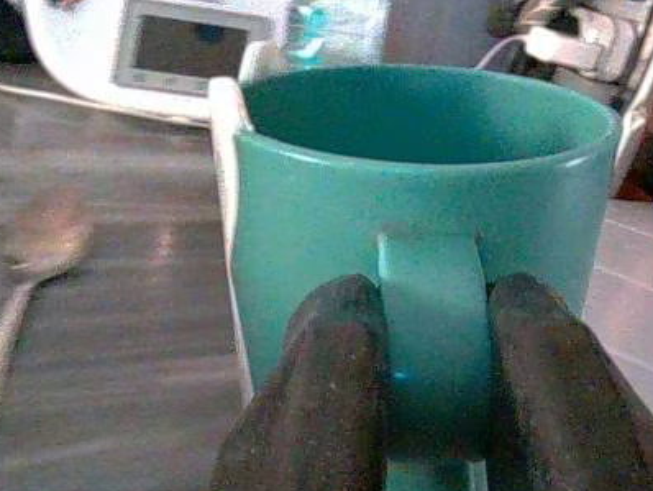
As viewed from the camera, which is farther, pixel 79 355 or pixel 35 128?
pixel 35 128

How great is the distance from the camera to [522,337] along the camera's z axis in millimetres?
75

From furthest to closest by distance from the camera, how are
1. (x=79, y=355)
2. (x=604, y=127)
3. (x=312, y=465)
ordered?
(x=79, y=355)
(x=604, y=127)
(x=312, y=465)

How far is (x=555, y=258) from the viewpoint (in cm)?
11.6

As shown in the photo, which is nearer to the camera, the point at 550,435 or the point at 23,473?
the point at 550,435

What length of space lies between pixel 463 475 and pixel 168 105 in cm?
52.9

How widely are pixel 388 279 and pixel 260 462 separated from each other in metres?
0.035

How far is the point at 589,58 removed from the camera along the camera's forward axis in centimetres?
64.7

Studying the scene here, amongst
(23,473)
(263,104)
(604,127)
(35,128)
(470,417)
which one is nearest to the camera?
(470,417)

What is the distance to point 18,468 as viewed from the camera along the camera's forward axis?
0.783ft

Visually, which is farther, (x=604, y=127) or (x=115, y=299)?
(x=115, y=299)

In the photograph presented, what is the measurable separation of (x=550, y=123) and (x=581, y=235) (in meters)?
0.051

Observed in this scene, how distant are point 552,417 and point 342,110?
125 mm

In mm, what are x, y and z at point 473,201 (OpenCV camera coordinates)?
(23, -7, 101)

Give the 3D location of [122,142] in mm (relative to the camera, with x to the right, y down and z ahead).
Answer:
(-162, -82, 552)

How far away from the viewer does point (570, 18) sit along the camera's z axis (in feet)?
2.308

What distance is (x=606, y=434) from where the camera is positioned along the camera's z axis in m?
0.062

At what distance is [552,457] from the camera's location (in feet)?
0.199

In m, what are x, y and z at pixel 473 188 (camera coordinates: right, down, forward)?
(0.022, -0.009, 0.100)

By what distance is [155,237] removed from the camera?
40.4cm

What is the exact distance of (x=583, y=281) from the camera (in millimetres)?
132

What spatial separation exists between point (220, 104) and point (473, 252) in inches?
2.29

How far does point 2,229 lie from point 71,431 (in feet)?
0.575
